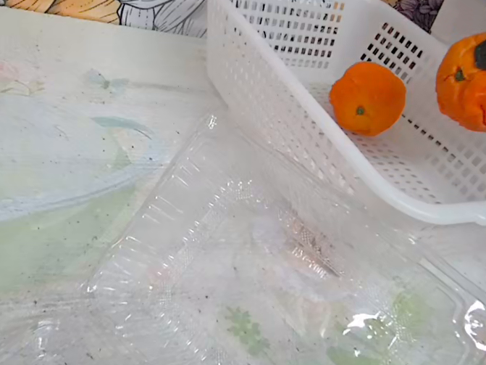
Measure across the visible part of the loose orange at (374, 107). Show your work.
Actual span ≈ 7.1 cm
Opposite edges: (342, 76), (393, 125)
Apparent span = √((393 - 342)² + (125 - 76)²) = 71 px
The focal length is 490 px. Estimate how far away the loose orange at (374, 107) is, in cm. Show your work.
Distance from the camera = focal length × actual span / apparent span = 490 × 7.1 / 71 = 49.0 cm
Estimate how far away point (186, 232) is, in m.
0.344
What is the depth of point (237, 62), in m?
0.454
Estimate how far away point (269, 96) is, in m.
0.410
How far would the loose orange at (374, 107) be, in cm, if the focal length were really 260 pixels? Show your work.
Distance from the camera = focal length × actual span / apparent span = 260 × 7.1 / 71 = 26.0 cm
